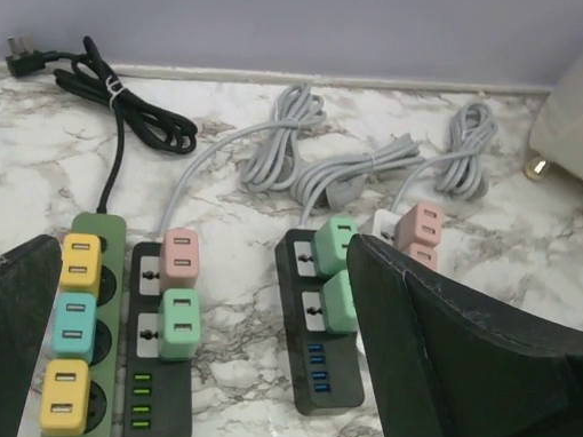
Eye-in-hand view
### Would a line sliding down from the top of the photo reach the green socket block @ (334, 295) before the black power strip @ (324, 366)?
Yes.

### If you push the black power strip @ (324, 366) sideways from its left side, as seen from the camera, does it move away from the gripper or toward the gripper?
Away from the gripper.

